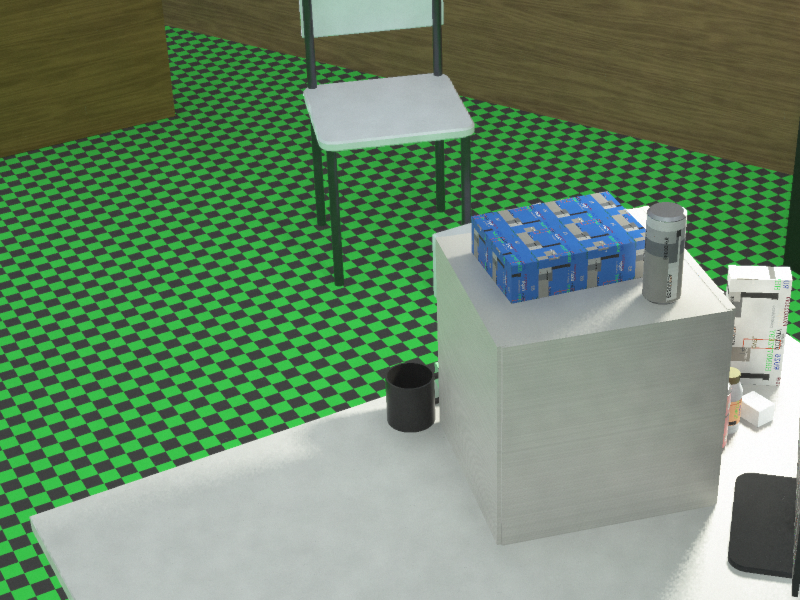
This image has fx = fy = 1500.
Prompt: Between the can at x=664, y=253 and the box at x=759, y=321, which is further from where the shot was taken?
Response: the box

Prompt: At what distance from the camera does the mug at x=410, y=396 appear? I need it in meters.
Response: approx. 2.35 m

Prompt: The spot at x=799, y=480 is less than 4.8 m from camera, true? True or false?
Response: true

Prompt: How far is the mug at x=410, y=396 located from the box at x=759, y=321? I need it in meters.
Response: approx. 0.57 m

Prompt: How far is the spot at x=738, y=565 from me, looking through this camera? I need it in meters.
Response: approx. 2.08 m

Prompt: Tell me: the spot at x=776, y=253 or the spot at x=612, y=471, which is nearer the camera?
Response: the spot at x=612, y=471

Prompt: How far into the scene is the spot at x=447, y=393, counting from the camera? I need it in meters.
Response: approx. 2.32 m

